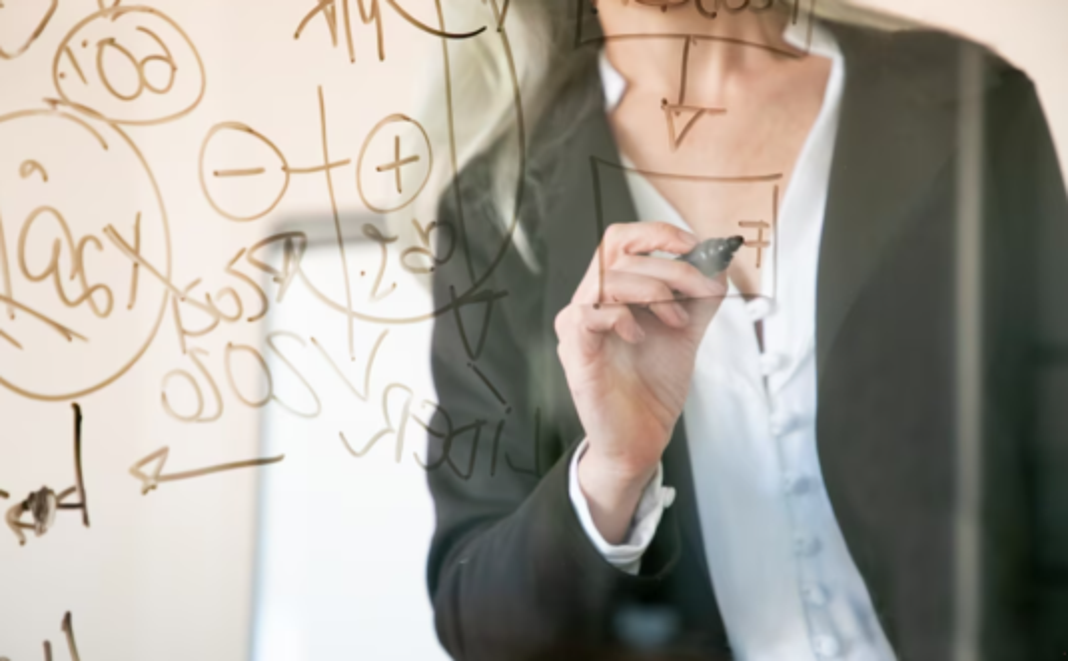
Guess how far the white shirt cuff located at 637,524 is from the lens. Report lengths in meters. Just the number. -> 0.543
